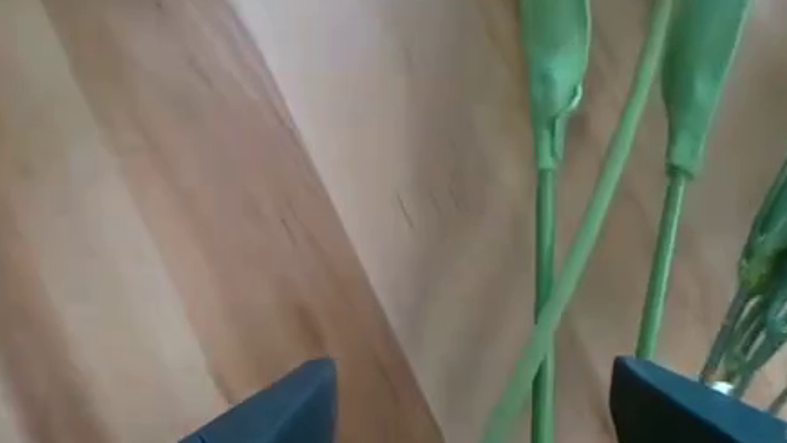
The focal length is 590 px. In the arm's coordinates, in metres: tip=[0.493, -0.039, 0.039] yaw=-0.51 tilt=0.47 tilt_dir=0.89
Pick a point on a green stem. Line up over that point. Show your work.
Green stem: pixel (502, 418)
Going straight down, the gripper lands at: (452, 371)
Offset right in the picture ≈ 0.013 m
Offset up in the picture ≈ -0.013 m
Picture right, in the arm's axes = (cos(yaw), sin(yaw)) = (cos(-0.51), sin(-0.51)) = (0.873, -0.488)
Picture up, in the arm's axes = (-sin(yaw), cos(yaw)) = (0.488, 0.873)
Move = offset right × picture right + offset up × picture up = 0.013 × (0.873, -0.488) + (-0.013) × (0.488, 0.873) = (0.005, -0.018) m
New position = tip + move = (0.493, -0.039) + (0.005, -0.018) = (0.498, -0.057) m
Distance to move = √(0.005² + (-0.018)²) = 0.019 m
Lined up before the move (within 0.02 m)? 0.019 < 0.02, so yes
